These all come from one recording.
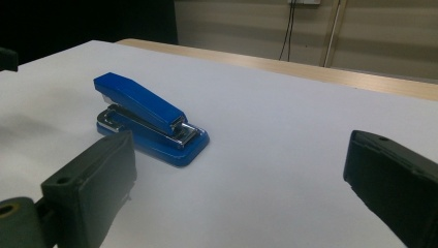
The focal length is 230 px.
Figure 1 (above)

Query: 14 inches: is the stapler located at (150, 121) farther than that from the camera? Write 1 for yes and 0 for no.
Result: 0
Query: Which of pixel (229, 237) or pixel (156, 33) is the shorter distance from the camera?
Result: pixel (229, 237)
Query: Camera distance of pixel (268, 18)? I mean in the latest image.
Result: 52.5 inches
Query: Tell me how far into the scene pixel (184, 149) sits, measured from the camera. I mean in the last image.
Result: 8.4 inches
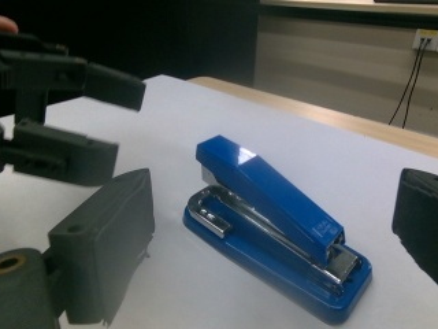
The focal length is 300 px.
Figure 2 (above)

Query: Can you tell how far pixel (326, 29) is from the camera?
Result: 51.7 inches
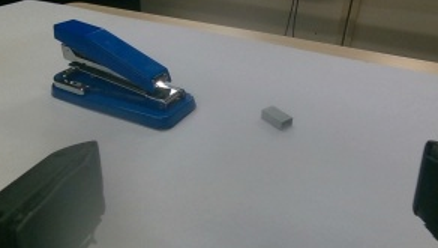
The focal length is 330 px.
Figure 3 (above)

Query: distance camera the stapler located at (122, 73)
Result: 10.5 inches
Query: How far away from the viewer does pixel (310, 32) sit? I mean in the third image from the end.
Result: 50.5 inches
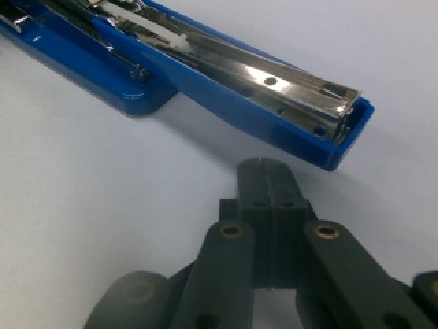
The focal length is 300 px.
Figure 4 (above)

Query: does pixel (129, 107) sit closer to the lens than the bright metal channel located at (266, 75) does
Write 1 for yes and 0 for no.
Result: 0
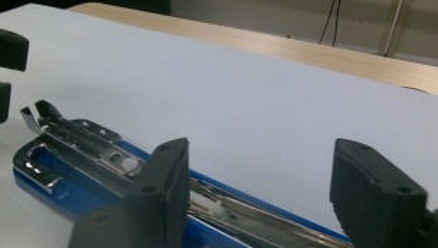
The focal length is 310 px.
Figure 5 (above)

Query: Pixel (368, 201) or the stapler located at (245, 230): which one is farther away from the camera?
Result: the stapler located at (245, 230)
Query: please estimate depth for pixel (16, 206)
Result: 7.1 inches
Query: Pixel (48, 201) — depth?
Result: 6.9 inches
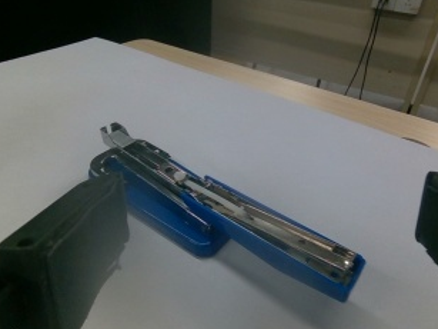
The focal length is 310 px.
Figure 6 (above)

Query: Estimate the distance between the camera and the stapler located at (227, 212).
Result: 7.4 inches
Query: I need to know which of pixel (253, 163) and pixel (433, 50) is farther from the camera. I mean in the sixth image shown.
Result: pixel (433, 50)
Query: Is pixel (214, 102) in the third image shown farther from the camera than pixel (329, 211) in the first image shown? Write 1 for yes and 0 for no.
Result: 1
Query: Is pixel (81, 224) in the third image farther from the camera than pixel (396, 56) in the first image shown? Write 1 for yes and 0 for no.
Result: 0
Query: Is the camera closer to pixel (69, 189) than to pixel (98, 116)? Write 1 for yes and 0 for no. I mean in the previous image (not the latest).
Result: 1
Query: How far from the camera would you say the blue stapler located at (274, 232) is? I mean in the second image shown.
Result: 7.3 inches
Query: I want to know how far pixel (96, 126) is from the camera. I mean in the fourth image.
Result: 5.4 inches
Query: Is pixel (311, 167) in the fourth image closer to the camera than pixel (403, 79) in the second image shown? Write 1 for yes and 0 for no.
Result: 1
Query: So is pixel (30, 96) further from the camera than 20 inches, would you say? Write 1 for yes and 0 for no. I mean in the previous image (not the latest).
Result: 0
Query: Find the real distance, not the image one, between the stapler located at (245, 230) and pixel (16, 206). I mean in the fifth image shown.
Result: 5.5 inches
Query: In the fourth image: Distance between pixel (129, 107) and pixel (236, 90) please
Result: 2.2 inches
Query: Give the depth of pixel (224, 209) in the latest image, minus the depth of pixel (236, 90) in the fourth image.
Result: 3.5 inches
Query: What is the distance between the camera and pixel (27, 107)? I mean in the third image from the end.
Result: 5.7 inches
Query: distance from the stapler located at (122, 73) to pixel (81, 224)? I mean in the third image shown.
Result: 8.1 inches
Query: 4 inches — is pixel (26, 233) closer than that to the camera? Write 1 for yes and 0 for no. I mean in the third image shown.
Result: 1
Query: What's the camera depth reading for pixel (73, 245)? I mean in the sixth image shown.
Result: 2.7 inches
